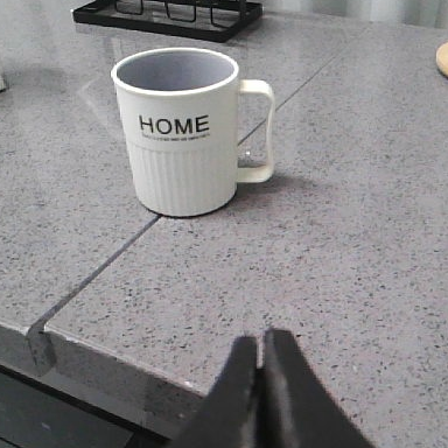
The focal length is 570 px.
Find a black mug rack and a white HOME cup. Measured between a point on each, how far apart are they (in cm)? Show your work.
Black mug rack: at (204, 15), depth ≈ 76.4 cm
White HOME cup: at (179, 93), depth ≈ 34.3 cm
Offset in the image plane ≈ 19.8 cm
Depth offset = 76.4 - 34.3 = 42.1 cm
Total distance = sqrt(offset in the image plane^2 + depth offset^2) = sqrt(19.8^2 + 42.1^2) = 46.5 cm
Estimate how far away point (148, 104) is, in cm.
35.0
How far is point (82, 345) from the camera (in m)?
0.32
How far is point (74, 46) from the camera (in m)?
0.69
